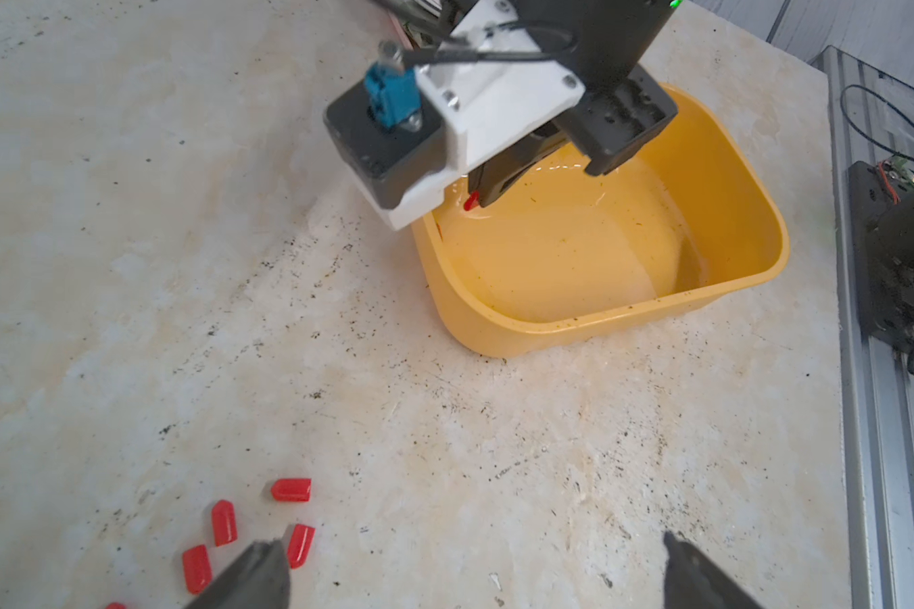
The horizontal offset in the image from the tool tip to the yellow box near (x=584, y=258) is 0.09 meters to the right.
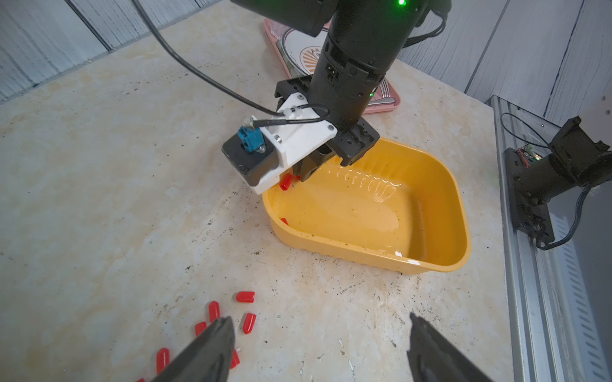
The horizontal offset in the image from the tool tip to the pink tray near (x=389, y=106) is 0.16 meters to the right.
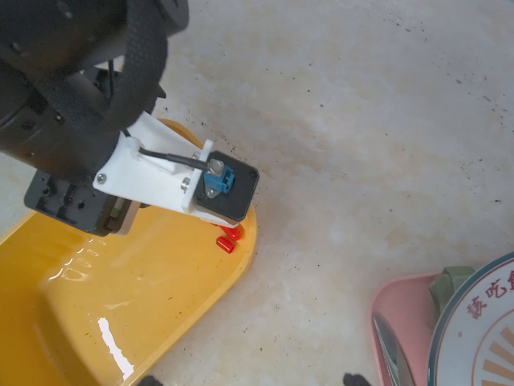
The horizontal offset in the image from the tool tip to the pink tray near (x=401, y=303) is 0.12 meters to the right.
